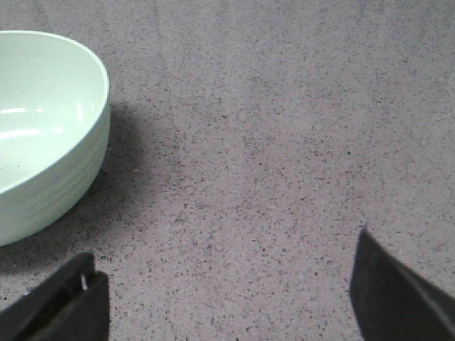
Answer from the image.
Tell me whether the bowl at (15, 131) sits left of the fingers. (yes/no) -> Yes
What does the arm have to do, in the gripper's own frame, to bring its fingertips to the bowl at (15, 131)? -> Left: 192 mm, down: 38 mm, forward: 278 mm
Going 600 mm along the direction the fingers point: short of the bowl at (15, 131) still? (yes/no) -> No
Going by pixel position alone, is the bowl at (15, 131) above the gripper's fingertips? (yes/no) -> Yes
